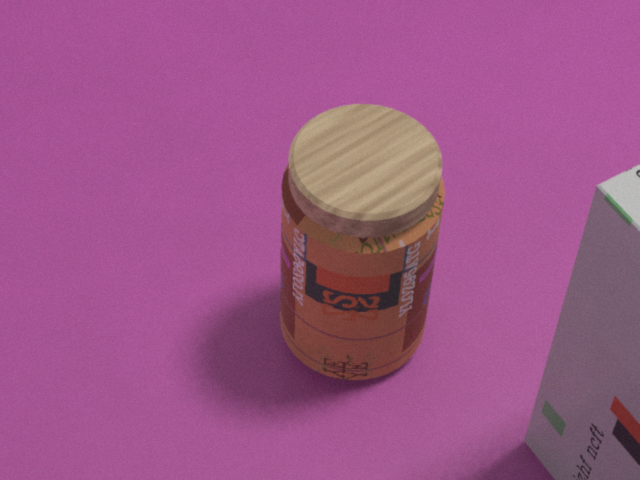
[INFO] measured depth of the jar at (359, 239): 23 inches
[INFO] measured depth of the point at (497, 477): 25 inches
[INFO] measured depth of the point at (206, 401): 26 inches
